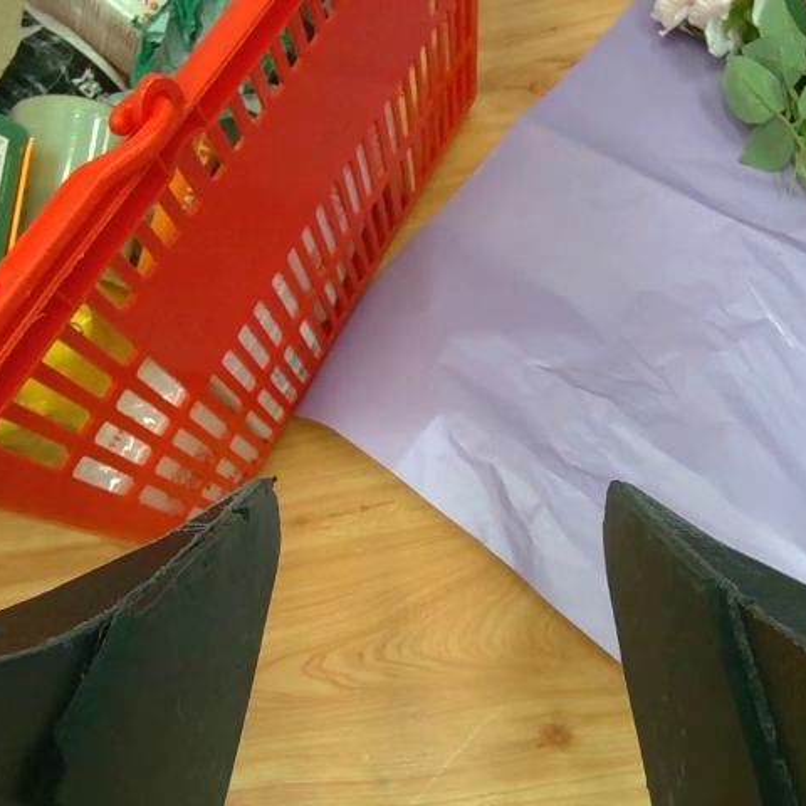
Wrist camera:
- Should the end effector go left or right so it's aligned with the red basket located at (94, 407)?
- Left.
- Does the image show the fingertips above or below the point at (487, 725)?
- Above.
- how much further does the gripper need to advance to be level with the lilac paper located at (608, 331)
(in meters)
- 0.231 meters.
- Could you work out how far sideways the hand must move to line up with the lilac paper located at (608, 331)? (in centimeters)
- 9.8 centimeters right.
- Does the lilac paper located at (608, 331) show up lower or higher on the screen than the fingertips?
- Higher.
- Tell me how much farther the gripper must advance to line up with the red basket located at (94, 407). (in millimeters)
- 87 millimeters.
